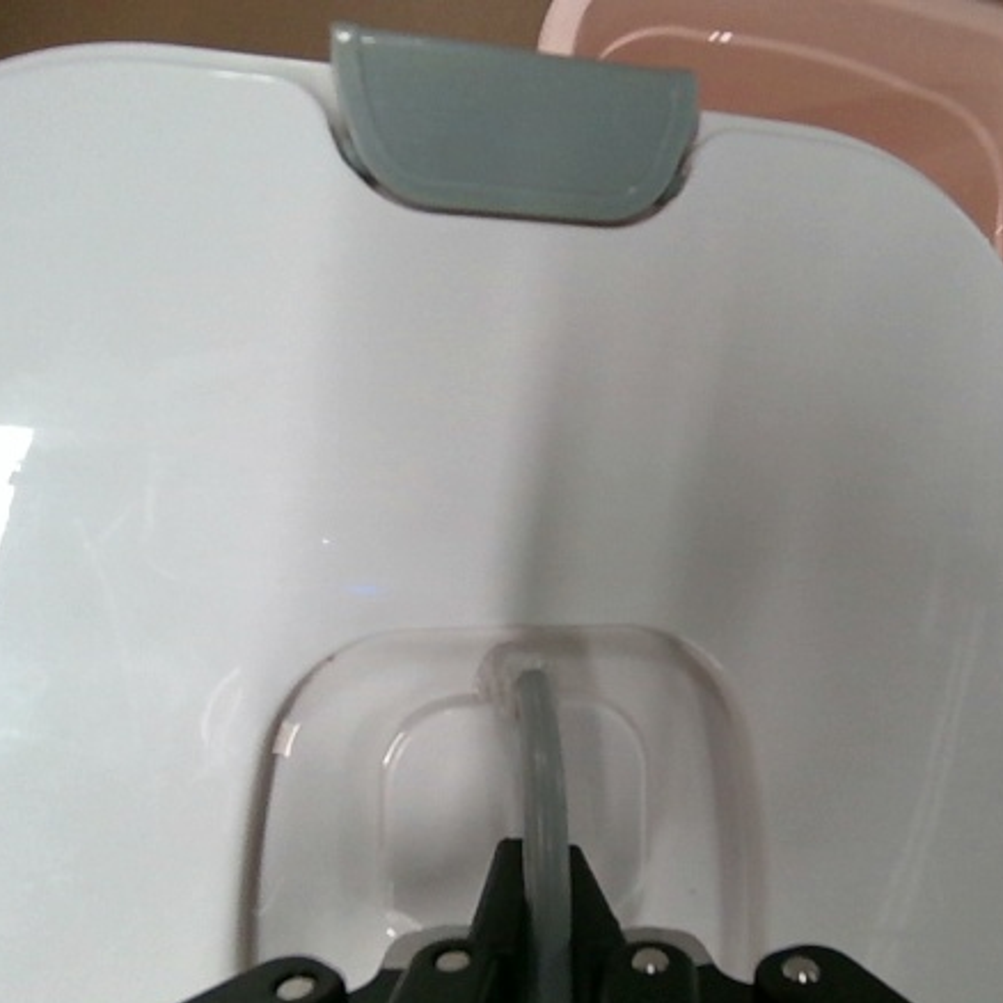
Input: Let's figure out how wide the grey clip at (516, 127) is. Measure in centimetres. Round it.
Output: 3 centimeters
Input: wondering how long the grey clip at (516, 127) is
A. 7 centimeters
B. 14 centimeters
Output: A.
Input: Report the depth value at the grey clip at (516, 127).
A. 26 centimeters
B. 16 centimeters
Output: B.
